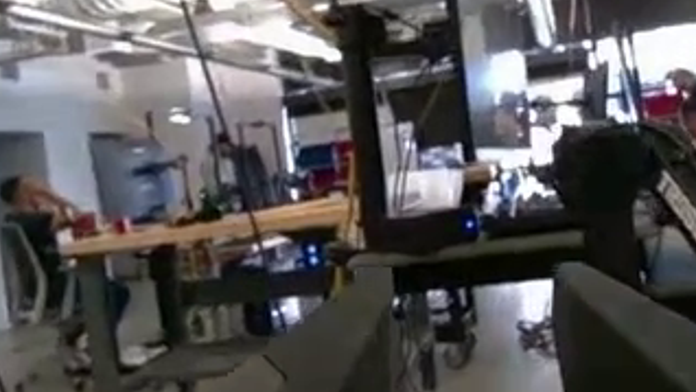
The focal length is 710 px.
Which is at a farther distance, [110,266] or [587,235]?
[110,266]

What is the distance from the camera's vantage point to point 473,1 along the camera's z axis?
1.14 m

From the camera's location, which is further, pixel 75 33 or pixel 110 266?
pixel 75 33

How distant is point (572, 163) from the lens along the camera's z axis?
62.8 centimetres

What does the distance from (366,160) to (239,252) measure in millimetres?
2496

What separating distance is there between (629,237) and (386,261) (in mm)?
505

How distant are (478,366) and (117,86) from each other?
361.9cm

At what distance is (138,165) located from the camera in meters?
4.38

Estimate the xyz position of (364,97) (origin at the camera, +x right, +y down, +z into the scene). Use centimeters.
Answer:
(2.9, -15.9, 114.2)

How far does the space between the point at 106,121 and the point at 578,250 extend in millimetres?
5224

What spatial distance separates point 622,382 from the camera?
0.08 metres

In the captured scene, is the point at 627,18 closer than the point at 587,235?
No

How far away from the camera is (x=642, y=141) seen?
1.894 ft

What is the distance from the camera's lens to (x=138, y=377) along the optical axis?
3.31 meters

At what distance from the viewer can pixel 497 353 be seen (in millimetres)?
3827

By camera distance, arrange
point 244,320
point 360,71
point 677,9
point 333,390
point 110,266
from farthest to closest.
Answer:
1. point 677,9
2. point 244,320
3. point 110,266
4. point 360,71
5. point 333,390

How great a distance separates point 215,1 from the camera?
529.0 centimetres

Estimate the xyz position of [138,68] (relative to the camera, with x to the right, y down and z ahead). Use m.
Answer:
(-1.611, -0.991, 5.663)

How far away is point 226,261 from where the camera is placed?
3.55 m

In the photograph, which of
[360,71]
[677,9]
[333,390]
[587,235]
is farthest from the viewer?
[677,9]

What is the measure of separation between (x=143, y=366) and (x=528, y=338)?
2.00m

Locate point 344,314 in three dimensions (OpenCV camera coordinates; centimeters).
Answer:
(0.0, 1.4, 8.7)

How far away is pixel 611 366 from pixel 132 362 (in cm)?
379.1
